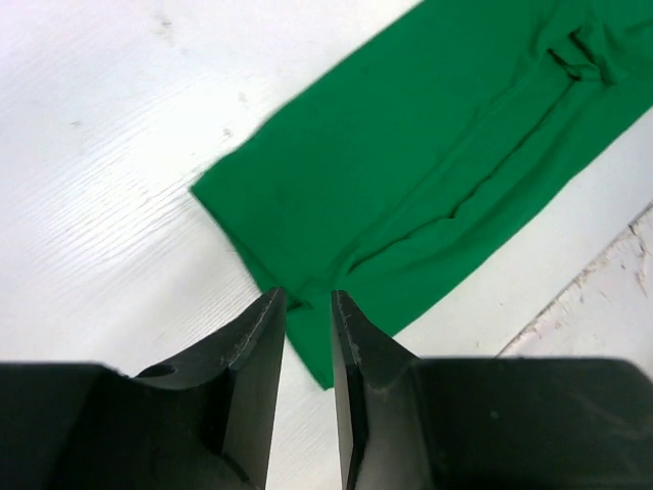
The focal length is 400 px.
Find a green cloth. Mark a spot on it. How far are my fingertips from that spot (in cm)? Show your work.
Where the fingertips would meet: at (307, 296), depth ≈ 14.9 cm
Green cloth: at (380, 188), depth ≈ 34.2 cm
Ahead = object depth - fingertip depth = 34.2 - 14.9 = 19.3 cm
Right of the fingertips ≈ 5.5 cm
Down from the fingertips ≈ -7.1 cm
Total distance = √(ahead² + right² + down²) = √(19.3² + 5.5² + (-7.1)²) = 21.3 cm
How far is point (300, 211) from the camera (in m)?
0.325
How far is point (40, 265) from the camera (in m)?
0.278
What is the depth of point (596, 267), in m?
0.437
